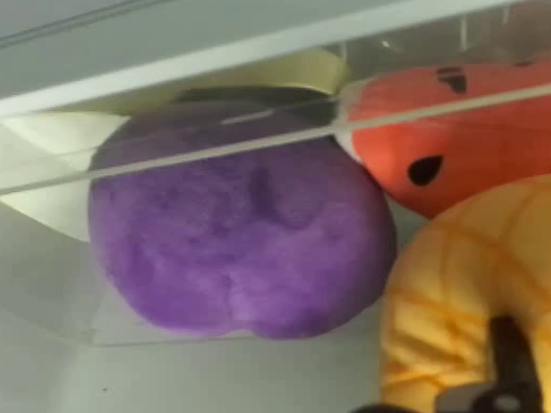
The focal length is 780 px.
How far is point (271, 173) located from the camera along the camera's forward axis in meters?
0.204

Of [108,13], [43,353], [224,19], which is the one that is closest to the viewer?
[224,19]

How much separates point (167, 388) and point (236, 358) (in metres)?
0.035

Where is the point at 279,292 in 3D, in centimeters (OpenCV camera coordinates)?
(0.1, 2.2, 20.6)

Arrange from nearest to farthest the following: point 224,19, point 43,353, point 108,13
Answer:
point 224,19 < point 108,13 < point 43,353

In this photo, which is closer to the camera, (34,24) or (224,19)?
(224,19)

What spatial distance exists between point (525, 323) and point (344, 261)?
67 mm

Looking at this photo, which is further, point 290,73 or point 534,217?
point 290,73

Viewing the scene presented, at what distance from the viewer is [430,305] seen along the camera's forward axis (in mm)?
167

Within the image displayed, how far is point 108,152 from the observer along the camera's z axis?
223mm

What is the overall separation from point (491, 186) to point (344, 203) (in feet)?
0.131

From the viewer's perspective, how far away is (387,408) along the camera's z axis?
0.119 meters

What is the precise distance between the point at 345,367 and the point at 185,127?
118 millimetres

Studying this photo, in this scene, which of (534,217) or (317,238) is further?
(317,238)

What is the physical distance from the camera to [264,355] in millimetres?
310

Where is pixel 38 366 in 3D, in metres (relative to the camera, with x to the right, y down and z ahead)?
(-0.101, 0.071, 0.364)

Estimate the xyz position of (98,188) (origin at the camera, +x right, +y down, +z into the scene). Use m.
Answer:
(-0.046, -0.004, 0.223)

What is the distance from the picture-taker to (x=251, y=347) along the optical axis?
0.317 m

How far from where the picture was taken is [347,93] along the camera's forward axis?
19.7 centimetres

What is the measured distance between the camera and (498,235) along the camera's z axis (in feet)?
0.536

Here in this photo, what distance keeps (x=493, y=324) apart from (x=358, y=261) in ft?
0.207

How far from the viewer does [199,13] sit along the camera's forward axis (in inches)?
6.46

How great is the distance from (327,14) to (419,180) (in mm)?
71
